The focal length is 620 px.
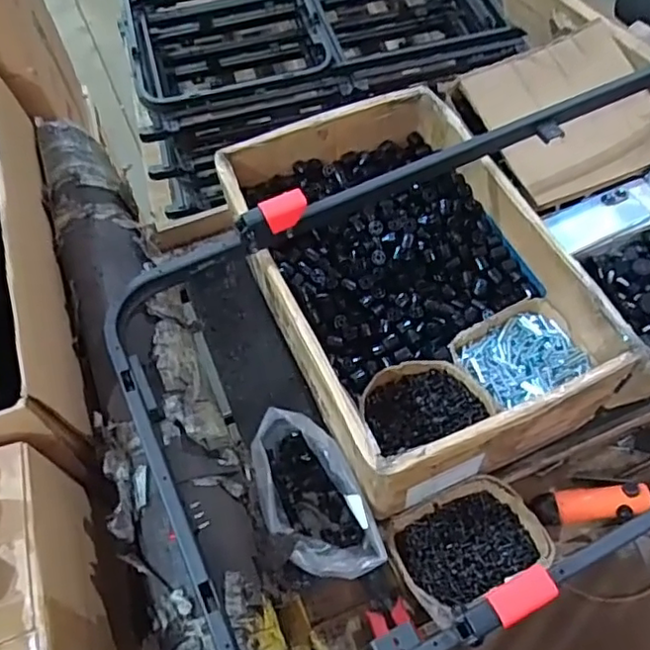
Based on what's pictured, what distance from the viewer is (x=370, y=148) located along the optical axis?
38.83 inches

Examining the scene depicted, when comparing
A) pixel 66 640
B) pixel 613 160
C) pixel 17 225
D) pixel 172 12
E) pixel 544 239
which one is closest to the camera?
pixel 66 640

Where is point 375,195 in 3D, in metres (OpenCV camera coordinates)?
(0.076, -0.194, 0.934)

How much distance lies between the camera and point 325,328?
858mm

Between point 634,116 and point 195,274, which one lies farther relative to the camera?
point 634,116

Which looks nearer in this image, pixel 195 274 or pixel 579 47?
pixel 195 274

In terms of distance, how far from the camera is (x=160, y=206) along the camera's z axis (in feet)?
5.948

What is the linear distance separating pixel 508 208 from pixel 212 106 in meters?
1.001

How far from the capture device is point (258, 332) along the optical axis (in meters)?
0.938

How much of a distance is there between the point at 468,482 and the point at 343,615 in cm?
22.5

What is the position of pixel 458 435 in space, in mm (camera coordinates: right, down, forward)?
(139, 115, 643)

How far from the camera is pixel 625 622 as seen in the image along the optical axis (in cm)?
130.5

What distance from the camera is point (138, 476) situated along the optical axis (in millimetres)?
630

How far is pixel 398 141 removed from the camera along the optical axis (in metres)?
1.008

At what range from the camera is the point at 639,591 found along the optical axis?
132.3 cm

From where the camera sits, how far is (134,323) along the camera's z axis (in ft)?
2.376

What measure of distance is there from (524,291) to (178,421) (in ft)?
1.642

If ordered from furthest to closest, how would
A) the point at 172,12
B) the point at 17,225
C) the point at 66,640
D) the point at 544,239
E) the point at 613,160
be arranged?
the point at 172,12 → the point at 613,160 → the point at 544,239 → the point at 17,225 → the point at 66,640

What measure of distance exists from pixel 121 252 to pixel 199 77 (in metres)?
1.443

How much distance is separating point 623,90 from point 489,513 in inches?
24.09

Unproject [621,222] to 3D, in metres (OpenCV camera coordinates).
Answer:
(0.525, -0.182, 1.093)

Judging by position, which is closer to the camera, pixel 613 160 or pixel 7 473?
pixel 7 473

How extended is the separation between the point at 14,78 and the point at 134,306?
16.37 inches
